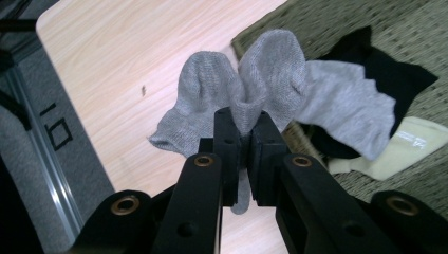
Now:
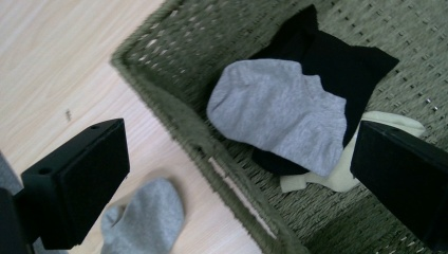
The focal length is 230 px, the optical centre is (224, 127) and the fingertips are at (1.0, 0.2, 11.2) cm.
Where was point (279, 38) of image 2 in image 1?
[338, 49]
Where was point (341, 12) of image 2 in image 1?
[391, 34]
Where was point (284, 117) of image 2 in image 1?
[346, 107]
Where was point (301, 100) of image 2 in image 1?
[361, 95]
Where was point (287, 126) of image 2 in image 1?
[348, 115]
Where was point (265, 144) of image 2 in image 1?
[330, 126]
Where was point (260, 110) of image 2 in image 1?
[326, 100]
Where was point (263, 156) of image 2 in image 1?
[322, 138]
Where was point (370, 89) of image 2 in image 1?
[411, 99]
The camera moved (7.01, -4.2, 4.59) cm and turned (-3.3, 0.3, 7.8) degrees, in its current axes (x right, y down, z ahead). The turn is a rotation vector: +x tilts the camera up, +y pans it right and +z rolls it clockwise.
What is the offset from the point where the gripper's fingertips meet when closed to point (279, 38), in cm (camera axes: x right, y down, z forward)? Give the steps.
Same point in image 1: (338, 49)
Lens distortion: small
Without the rotation = (338, 49) rotated by (3.3, -0.3, -7.8) degrees = (326, 19)
Disparity in x = 326 - 279 = 47 px
Pixels from centre = 326 - 224 = 102 px
Depth = (focal length × move right - pixels from centre × move ahead) / disparity = (230 × 7.01 - 102 × 4.59) / 47 = (1612.3 - 468.18) / 47 = 1144.12 / 47 = 24.3 cm
Right of the camera = (x - centre x) × depth / focal length = (279 - 224) × 24.3 / 230 = 5.8 cm
Down from the camera = (y - centre y) × depth / focal length = (38 - 127) × 24.3 / 230 = -9.4 cm
Offset = (right, down, depth) - fingertips = (5.8, -9.4, 24.3) - (1.0, 0.2, 11.2) = (4.8, -9.6, 13.1) cm
Would the fingertips close on that exact spot? no
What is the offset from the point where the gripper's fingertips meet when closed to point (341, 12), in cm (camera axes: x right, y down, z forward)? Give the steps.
Same point in image 1: (391, 34)
Lens distortion: small
Without the rotation = (391, 34) rotated by (3.3, -0.3, -7.8) degrees = (378, -4)
Disparity in x = 378 - 341 = 37 px
Pixels from centre = 378 - 224 = 154 px
Depth = (focal length × move right - pixels from centre × move ahead) / disparity = (230 × 7.01 - 154 × 4.59) / 37 = (1612.3 - 706.86) / 37 = 905.44 / 37 = 24.5 cm
Right of the camera ≈ 12.7 cm
Down from the camera ≈ -12.4 cm
Offset = (right, down, depth) - fingertips = (12.7, -12.4, 24.5) - (1.0, 0.2, 11.2) = (11.7, -12.6, 13.3) cm
Would the fingertips close on that exact spot? no
